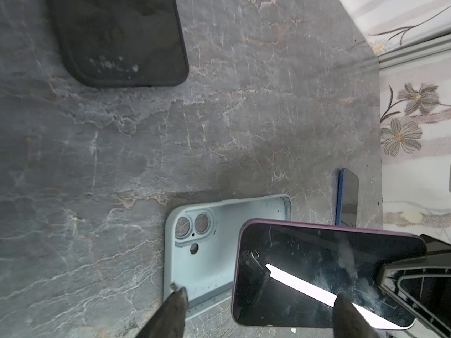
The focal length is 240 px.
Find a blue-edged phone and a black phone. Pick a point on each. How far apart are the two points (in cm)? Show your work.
Blue-edged phone: at (347, 187), depth ≈ 40.5 cm
Black phone: at (300, 263), depth ≈ 17.0 cm
Gap across the image ≈ 12.5 cm
Depth gap = 40.5 - 17.0 = 23.5 cm
Straight-line distance = sqrt(gap across the image^2 + depth gap^2) = sqrt(12.5^2 + 23.5^2) = 26.6 cm
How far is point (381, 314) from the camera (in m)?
0.185
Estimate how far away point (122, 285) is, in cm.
14.4
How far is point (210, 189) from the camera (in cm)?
19.8
